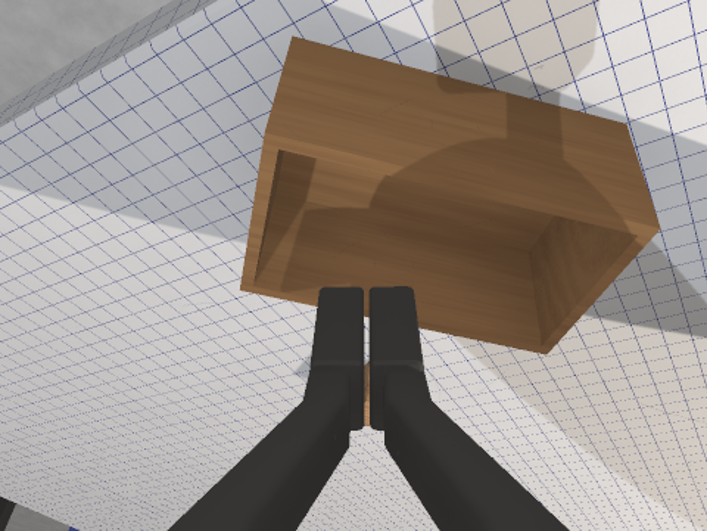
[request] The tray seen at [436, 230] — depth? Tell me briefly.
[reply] Estimated at 24.4 cm.
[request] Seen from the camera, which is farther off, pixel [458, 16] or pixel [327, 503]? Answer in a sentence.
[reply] It's pixel [327, 503].
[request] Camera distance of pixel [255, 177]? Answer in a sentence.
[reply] It's about 23.5 cm away.
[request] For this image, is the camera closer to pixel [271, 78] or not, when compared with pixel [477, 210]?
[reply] yes
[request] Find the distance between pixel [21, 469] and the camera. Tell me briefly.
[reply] Around 48.8 cm.
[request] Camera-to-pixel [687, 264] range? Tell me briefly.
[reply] Somewhere near 25.1 cm.
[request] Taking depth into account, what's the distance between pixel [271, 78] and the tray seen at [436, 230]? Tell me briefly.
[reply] Roughly 8.6 cm in a straight line.
